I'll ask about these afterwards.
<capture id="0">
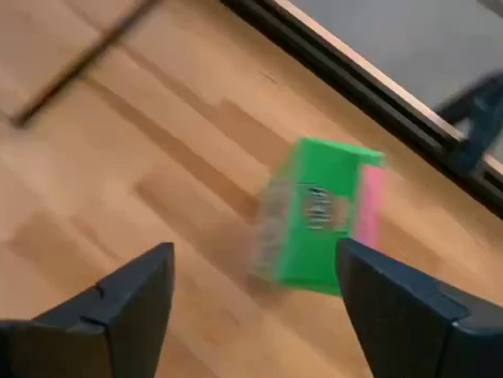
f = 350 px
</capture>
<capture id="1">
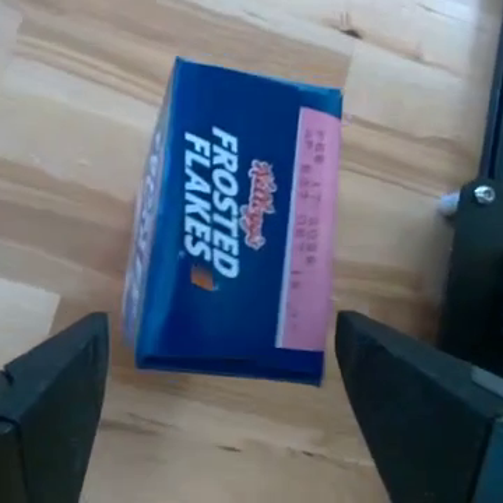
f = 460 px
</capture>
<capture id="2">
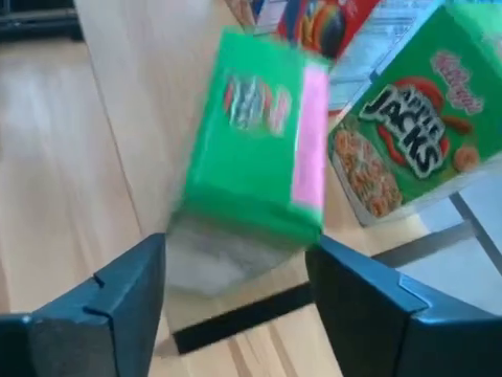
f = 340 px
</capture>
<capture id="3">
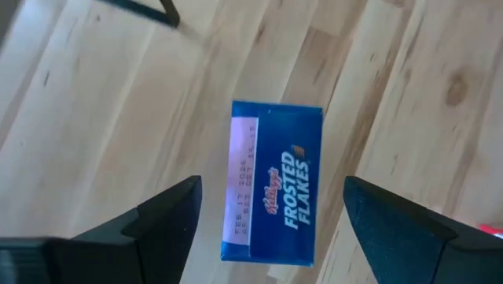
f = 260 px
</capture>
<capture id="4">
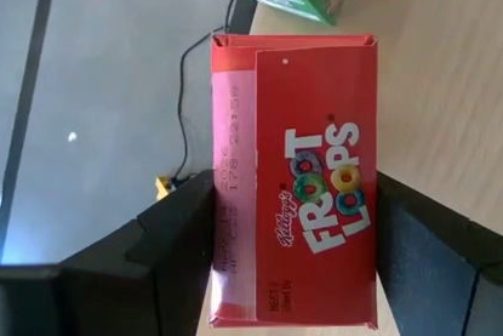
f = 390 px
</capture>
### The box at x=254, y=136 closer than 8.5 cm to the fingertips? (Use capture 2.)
Yep

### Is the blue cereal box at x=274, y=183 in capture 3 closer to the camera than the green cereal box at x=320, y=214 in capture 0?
Yep

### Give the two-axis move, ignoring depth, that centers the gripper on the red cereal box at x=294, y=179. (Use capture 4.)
0.2 cm left, then 1.4 cm up

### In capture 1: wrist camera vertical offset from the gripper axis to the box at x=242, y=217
2.7 cm up

